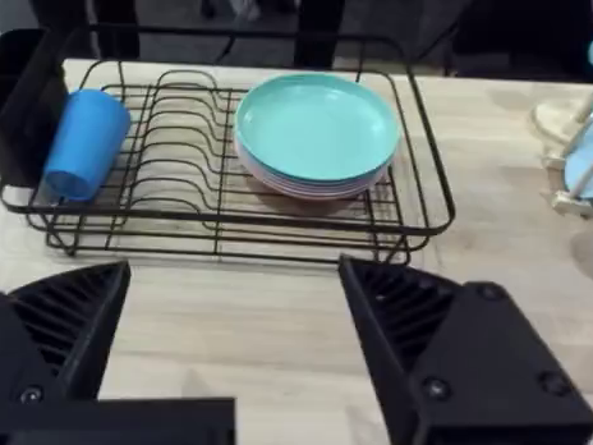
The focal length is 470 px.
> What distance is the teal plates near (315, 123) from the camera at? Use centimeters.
53.5 centimeters
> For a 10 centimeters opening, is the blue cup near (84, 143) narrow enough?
yes
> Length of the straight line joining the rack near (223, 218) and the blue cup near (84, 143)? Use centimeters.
17.6 centimeters
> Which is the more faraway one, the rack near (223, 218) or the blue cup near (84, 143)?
the blue cup
